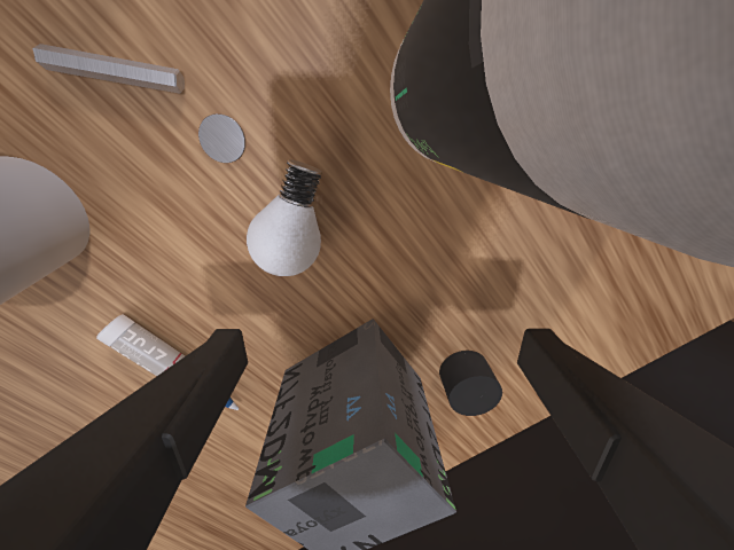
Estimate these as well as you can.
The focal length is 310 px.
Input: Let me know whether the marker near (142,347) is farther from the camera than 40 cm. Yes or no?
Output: No.
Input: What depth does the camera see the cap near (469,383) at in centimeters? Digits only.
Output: 19.3
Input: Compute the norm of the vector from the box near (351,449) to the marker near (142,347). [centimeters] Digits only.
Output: 14.3
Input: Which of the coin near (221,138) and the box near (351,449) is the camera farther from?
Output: coin
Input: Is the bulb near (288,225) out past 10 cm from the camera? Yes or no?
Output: Yes.
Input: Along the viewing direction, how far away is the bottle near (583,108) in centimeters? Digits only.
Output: 2.9
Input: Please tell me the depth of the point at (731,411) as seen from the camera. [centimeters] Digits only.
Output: 37.8
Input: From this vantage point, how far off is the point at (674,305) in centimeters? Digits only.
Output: 20.4
